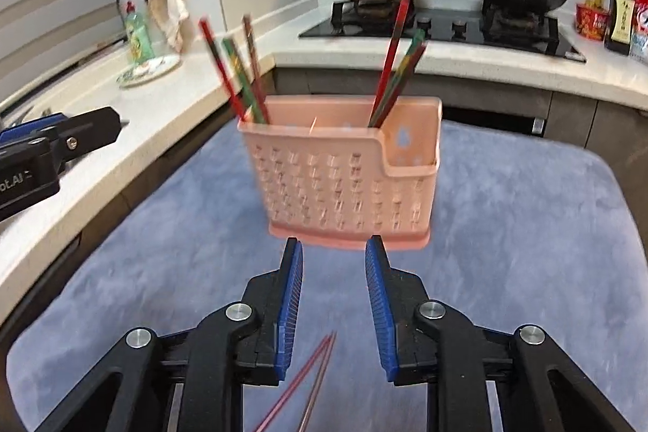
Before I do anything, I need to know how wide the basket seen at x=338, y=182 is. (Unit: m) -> Just about 0.176 m.
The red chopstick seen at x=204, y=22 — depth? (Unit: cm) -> Looks like 25.0 cm.
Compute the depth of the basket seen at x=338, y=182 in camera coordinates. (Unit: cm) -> Its depth is about 30.9 cm.
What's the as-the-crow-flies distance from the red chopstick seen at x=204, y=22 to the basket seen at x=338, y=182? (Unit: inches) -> 7.4 in
